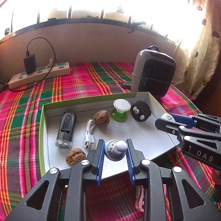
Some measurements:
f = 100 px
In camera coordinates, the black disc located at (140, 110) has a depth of 0.208 metres.
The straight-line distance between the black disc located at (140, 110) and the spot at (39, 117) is 0.214 metres.
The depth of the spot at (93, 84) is 0.301 metres.
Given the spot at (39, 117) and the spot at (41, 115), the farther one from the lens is the spot at (39, 117).
